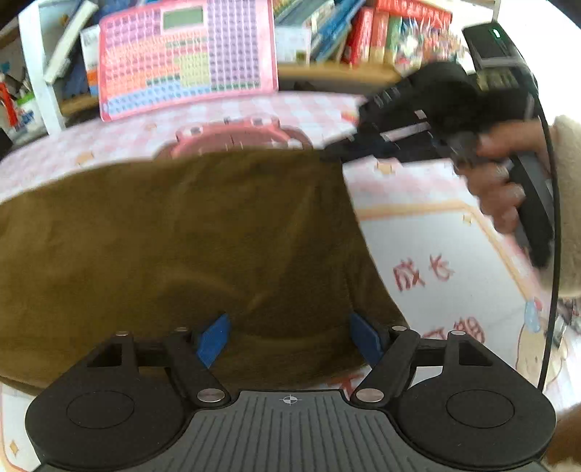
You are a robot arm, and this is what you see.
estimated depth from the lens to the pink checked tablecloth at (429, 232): 23.8 centimetres
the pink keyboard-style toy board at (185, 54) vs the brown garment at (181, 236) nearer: The brown garment
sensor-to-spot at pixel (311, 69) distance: 42.6 centimetres
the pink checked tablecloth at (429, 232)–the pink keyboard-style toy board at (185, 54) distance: 44.4 centimetres
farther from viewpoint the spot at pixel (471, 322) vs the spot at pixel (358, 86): The spot at pixel (358, 86)
